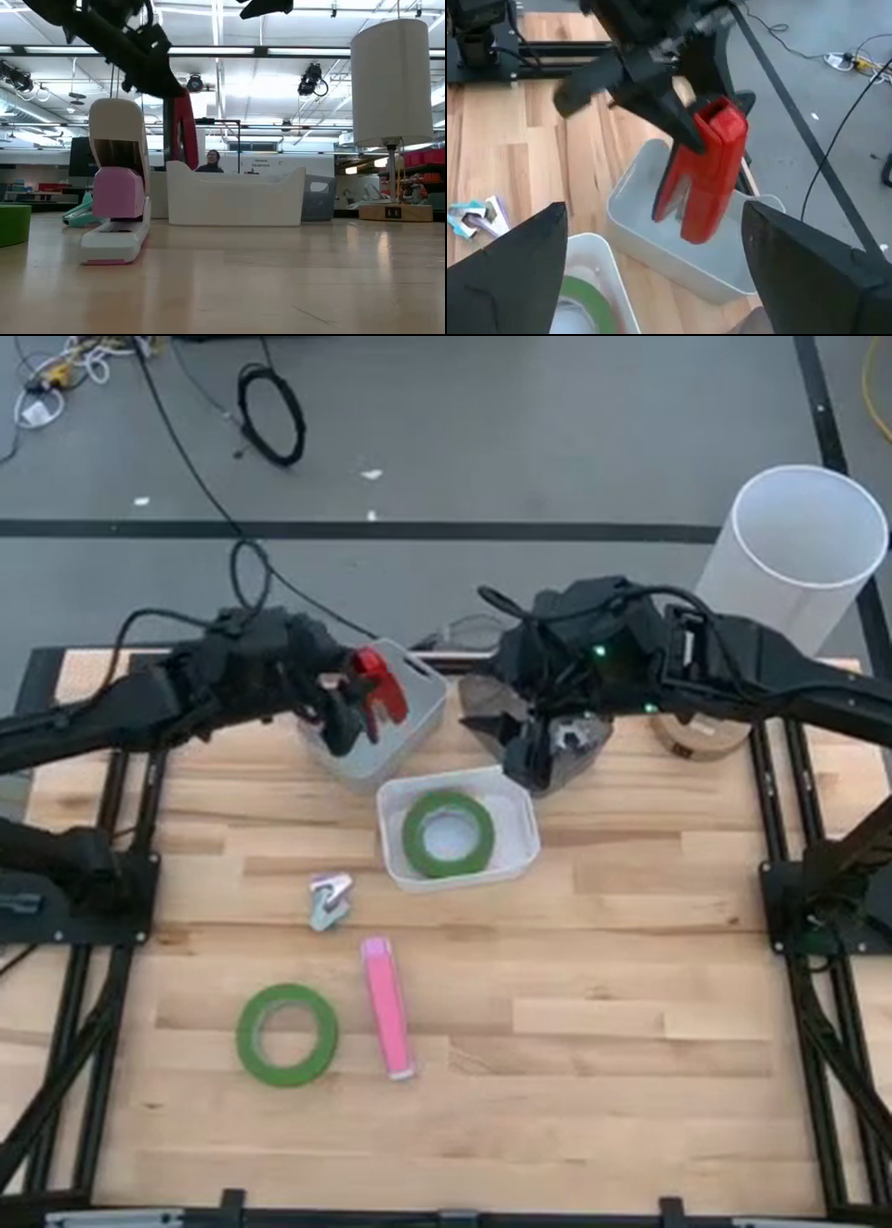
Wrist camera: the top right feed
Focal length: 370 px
- Distance, please: fingertips to the red stapler at (706, 170). (Unit: inches) Return JSON.
- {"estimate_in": 7.5}
